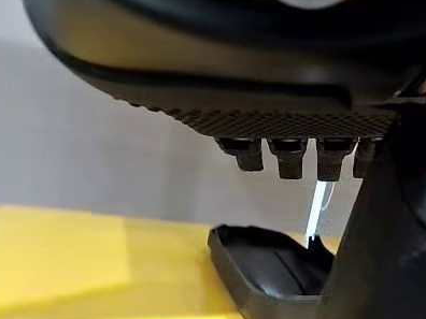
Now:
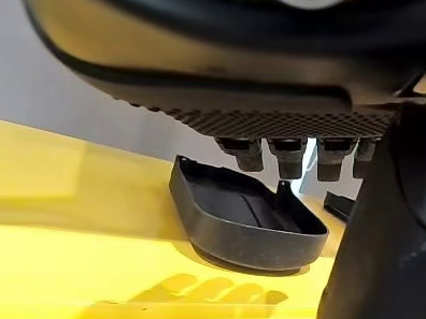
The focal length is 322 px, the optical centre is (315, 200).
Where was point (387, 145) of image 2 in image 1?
on the gripper
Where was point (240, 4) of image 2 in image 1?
on the gripper
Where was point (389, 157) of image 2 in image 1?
on the gripper
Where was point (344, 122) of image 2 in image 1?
on the gripper
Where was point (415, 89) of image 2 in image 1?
on the gripper
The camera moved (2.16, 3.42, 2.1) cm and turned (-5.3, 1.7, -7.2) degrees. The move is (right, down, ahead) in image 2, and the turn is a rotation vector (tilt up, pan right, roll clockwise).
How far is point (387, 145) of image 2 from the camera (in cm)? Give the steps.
In image 1: it moves with the camera, so can't triangulate
Estimated depth: about 7.0 cm
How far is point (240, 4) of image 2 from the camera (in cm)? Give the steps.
In image 1: it moves with the camera, so can't triangulate
Estimated depth: about 4.6 cm
